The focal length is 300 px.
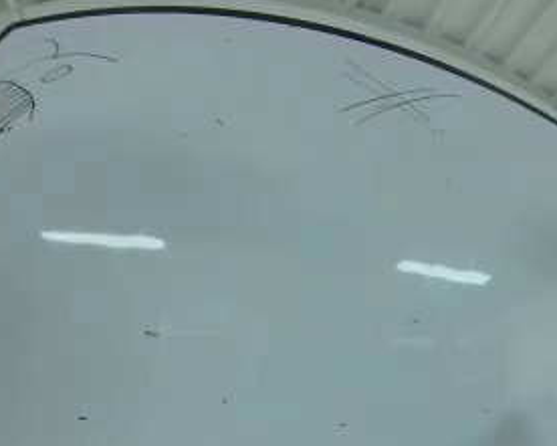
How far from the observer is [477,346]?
0.678 ft

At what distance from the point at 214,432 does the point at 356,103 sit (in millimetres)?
373

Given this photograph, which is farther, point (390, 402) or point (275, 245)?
point (275, 245)

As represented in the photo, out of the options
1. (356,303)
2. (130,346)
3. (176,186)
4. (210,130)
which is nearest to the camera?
(130,346)

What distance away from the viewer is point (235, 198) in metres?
0.26

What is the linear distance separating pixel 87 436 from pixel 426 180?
1.217 ft

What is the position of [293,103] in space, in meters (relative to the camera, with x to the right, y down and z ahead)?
(0.014, -0.134, 0.353)

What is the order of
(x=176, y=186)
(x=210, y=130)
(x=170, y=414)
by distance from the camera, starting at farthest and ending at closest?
(x=210, y=130) → (x=176, y=186) → (x=170, y=414)

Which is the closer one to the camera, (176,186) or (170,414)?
(170,414)

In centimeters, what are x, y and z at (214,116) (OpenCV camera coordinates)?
(-6.5, -11.0, 32.4)

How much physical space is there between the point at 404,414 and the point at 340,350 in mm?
68

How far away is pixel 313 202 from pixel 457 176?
0.19 meters

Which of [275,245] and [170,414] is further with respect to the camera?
[275,245]

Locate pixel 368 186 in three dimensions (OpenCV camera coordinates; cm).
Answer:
(8.5, -3.7, 29.2)

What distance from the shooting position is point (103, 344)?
0.602 ft

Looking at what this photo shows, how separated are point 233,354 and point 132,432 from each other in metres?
0.08

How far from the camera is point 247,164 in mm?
288

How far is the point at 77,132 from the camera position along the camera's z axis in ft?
0.98

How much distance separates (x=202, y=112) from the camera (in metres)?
0.33

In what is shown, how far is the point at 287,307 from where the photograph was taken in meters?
0.21

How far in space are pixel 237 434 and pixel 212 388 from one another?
3.3 centimetres

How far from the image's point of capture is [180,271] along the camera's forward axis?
0.720 feet

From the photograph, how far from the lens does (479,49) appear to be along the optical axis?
190.6 centimetres
